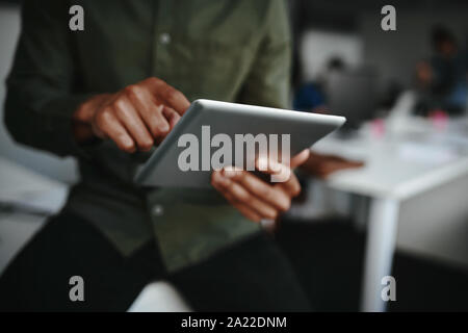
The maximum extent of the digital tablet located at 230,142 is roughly 0.240 meters.
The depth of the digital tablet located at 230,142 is 0.586 meters.
